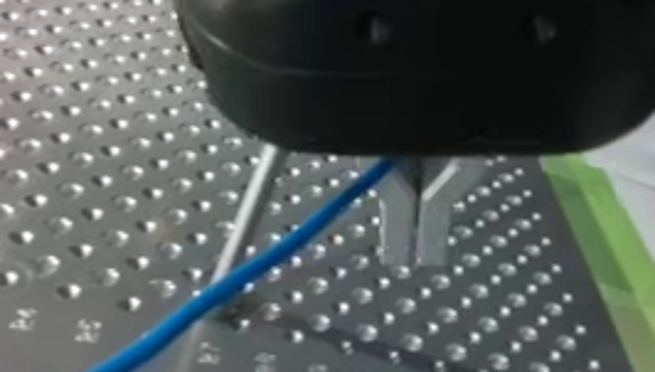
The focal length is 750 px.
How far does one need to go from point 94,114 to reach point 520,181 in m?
0.235

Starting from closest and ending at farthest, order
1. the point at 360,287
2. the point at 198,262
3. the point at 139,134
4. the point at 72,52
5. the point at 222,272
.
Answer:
the point at 222,272 < the point at 198,262 < the point at 360,287 < the point at 139,134 < the point at 72,52

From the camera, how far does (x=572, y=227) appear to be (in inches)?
16.12

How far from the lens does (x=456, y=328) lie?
1.024 feet

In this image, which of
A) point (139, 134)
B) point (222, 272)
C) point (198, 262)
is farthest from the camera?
point (139, 134)

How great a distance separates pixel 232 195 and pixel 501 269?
133 millimetres

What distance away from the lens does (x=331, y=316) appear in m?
0.291

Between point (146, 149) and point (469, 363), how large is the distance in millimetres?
164

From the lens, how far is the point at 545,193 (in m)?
0.429

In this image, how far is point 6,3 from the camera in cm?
37.3

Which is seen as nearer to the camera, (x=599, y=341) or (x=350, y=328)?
(x=350, y=328)

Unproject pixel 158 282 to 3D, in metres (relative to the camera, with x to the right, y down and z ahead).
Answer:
(-0.061, 0.035, 0.274)

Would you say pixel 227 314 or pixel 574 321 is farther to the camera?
pixel 574 321

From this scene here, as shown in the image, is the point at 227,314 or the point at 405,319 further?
the point at 405,319

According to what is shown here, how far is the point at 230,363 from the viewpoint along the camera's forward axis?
0.257m

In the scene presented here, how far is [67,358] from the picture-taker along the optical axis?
0.236m

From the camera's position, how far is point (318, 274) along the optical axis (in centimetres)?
30.6

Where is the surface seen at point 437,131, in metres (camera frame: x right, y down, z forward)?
(0.013, -0.006, 0.089)

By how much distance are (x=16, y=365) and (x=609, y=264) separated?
11.66 inches

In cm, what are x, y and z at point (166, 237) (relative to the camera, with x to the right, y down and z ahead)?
(-6.2, 2.0, 29.1)

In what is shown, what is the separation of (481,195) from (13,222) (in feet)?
0.765

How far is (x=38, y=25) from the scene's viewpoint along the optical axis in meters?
0.368

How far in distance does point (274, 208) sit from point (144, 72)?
3.93 inches
